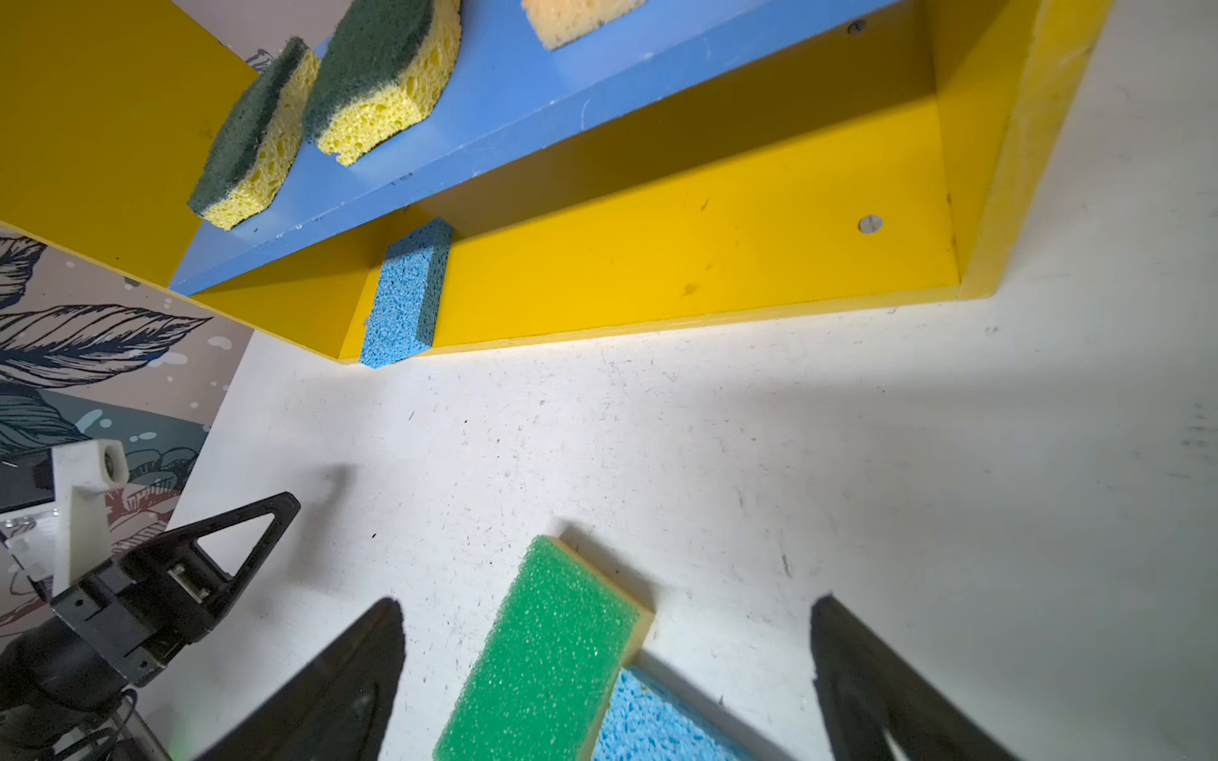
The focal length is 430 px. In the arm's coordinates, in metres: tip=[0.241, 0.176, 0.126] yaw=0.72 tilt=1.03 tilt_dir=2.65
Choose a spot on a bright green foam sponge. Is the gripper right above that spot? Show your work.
Bright green foam sponge: at (568, 630)
Going straight down, the gripper lands at: (738, 607)
Error right in the picture ≈ -0.074 m
Error up in the picture ≈ -0.008 m
Picture right, in the arm's axes = (cos(yaw), sin(yaw)) = (cos(0.72), sin(0.72)) = (0.752, 0.659)
Picture up, in the arm's axes = (-sin(yaw), cos(yaw)) = (-0.659, 0.752)
Move = error right · picture right + error up · picture up = -0.074 · (0.752, 0.659) + (-0.008) · (-0.659, 0.752) = (-0.050, -0.055) m
Goal = tip + move = (0.241, 0.176) + (-0.050, -0.055) = (0.191, 0.121) m
Distance to move = √((-0.050)² + (-0.055)²) = 0.074 m
Lined up (within 0.02 m)? 0.074 ≥ 0.02, so no
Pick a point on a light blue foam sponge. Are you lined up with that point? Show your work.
Light blue foam sponge: at (399, 323)
Going straight down, the gripper lands at: (738, 607)
Error right in the picture ≈ -0.246 m
Error up in the picture ≈ 0.199 m
Picture right, in the arm's axes = (cos(yaw), sin(yaw)) = (cos(0.72), sin(0.72)) = (0.752, 0.659)
Picture up, in the arm's axes = (-sin(yaw), cos(yaw)) = (-0.659, 0.752)
Move = error right · picture right + error up · picture up = -0.246 · (0.752, 0.659) + 0.199 · (-0.659, 0.752) = (-0.316, -0.012) m
Goal = tip + move = (0.241, 0.176) + (-0.316, -0.012) = (-0.075, 0.164) m
Distance to move = √((-0.316)² + (-0.012)²) = 0.316 m
Lined up (within 0.02 m)? 0.316 ≥ 0.02, so no
